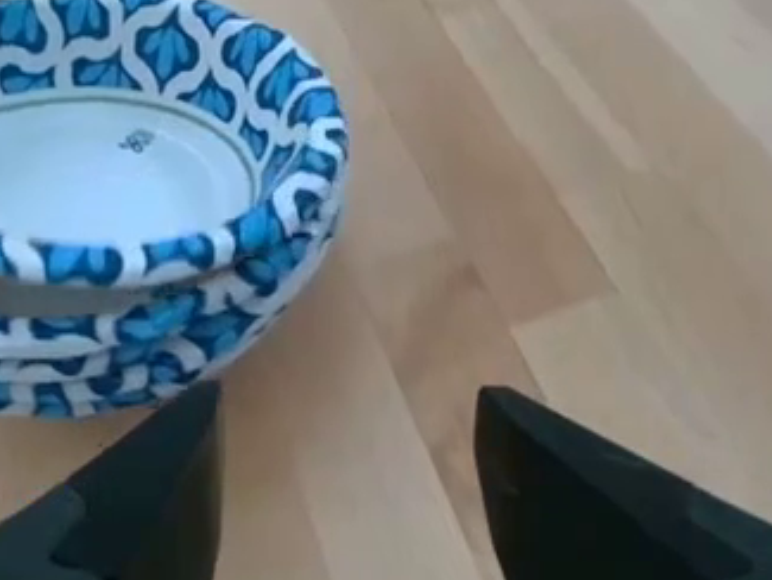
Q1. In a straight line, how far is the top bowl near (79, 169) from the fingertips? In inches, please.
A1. ~9.1 inches

